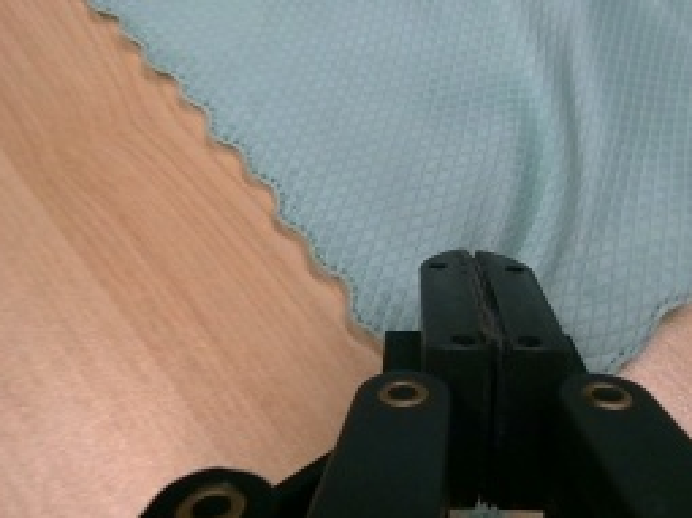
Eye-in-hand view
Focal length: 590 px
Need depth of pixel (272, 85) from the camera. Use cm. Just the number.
14.9
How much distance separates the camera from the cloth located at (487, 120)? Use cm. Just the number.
13.7
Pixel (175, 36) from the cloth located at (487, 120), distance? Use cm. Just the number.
8.3
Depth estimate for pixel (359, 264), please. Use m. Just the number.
0.121
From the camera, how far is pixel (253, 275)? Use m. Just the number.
0.125
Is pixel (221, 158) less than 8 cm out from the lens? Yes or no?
no
